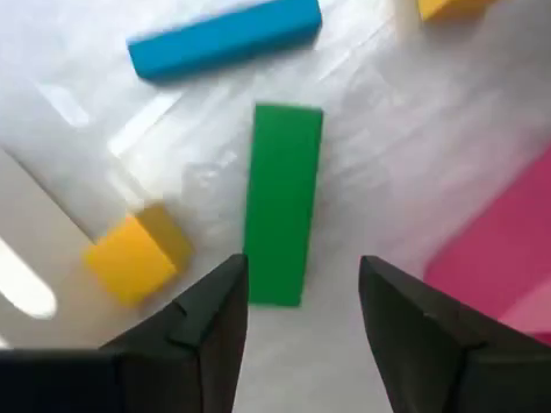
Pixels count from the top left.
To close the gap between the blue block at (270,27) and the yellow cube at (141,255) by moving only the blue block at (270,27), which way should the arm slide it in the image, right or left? Left
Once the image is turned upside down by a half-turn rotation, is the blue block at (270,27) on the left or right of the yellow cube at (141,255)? Left
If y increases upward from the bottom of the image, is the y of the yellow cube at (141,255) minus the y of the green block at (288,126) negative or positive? Negative
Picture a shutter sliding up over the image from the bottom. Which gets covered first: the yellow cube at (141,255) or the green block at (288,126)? The yellow cube
